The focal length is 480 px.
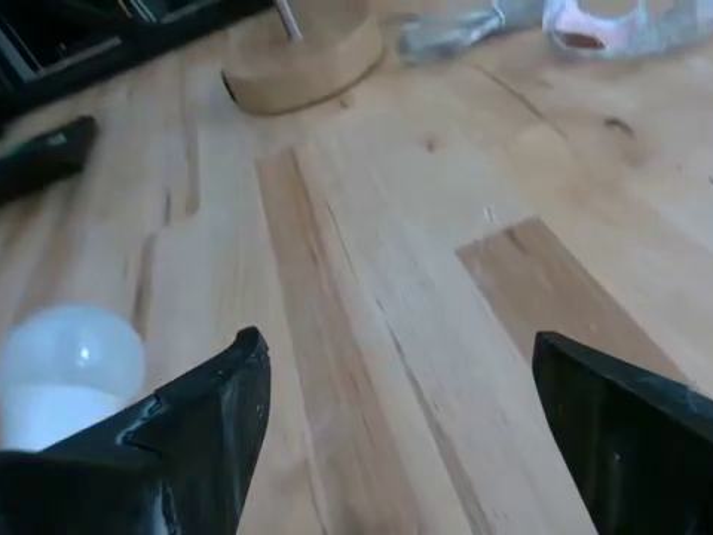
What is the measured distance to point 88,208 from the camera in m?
0.381

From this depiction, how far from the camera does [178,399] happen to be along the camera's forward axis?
0.241ft

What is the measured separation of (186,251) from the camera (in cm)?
29.9

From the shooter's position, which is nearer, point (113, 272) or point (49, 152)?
point (113, 272)

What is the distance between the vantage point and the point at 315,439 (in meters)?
0.186

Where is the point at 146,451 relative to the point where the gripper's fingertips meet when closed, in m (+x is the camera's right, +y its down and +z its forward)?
(-0.037, 0.003, -0.050)

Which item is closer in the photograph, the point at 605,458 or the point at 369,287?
the point at 605,458

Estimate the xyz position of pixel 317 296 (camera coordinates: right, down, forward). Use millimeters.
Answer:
(-19, 14, 239)

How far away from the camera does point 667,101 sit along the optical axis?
0.262 m

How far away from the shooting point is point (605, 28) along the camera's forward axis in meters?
0.319

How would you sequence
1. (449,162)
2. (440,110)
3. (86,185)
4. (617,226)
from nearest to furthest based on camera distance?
(617,226) → (449,162) → (440,110) → (86,185)

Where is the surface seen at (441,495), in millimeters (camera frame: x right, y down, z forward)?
(28, 75, 158)

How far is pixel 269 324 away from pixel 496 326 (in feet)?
0.350

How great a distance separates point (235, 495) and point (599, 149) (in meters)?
0.247

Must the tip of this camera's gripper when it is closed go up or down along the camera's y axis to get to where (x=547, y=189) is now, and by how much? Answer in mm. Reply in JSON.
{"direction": "up", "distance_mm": 59}

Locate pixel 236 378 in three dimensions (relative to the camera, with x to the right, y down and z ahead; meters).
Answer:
(-0.021, 0.019, 0.083)

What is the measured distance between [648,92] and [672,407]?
0.871 ft

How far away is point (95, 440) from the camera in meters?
0.061

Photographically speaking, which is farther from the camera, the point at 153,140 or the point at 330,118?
the point at 153,140

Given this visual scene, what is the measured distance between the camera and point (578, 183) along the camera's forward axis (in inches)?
9.40

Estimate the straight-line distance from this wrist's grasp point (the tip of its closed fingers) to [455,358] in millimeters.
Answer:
89

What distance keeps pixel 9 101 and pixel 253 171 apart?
484 mm

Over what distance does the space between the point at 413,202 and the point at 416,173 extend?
2.7 centimetres

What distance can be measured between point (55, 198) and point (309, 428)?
349 millimetres

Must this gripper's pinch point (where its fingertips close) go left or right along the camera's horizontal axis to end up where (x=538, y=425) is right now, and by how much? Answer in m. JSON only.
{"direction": "right", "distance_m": 0.051}

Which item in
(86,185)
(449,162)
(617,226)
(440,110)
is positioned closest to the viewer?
(617,226)

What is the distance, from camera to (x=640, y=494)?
7.1 centimetres
